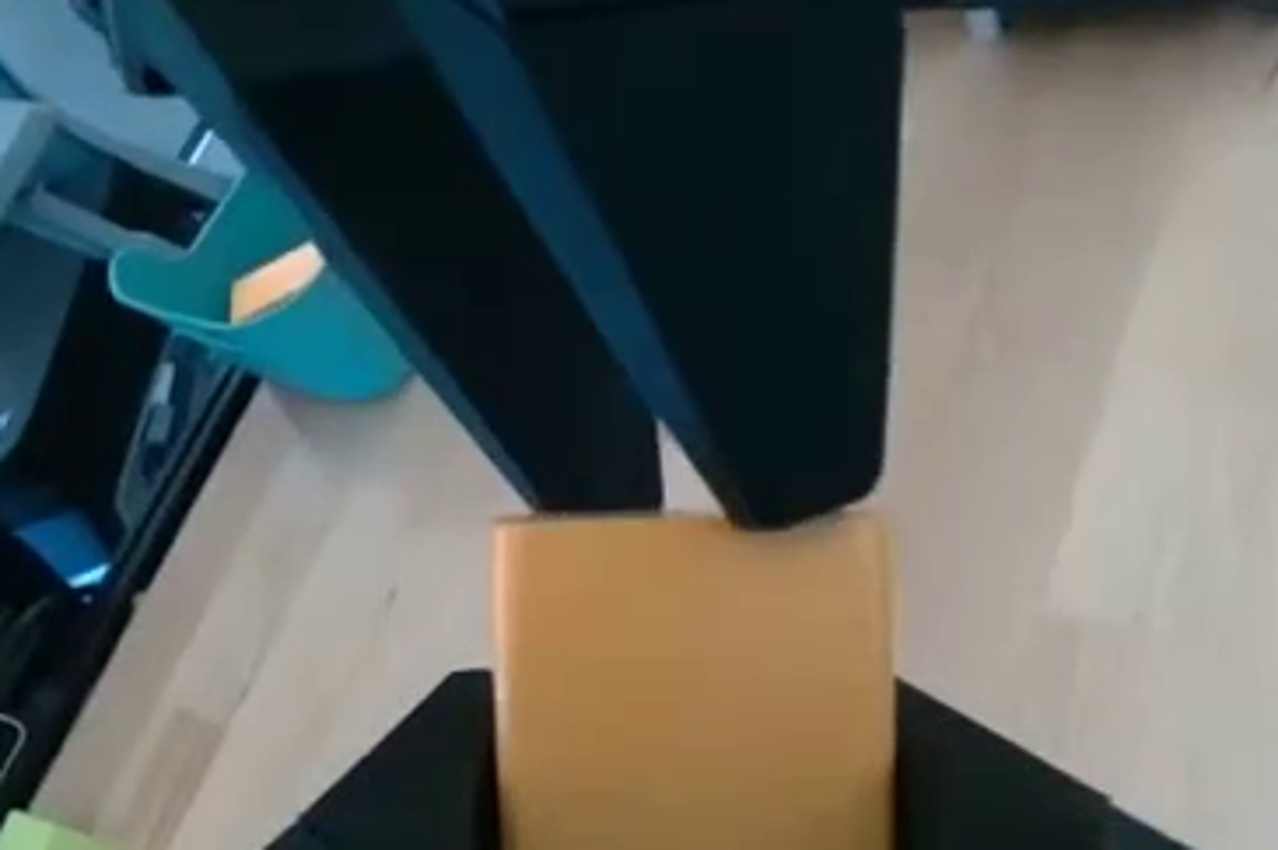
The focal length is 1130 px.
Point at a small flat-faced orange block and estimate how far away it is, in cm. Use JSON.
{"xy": [695, 634], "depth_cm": 8.6}
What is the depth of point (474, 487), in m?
0.46
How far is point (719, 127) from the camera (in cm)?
7.0
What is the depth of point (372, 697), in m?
0.43
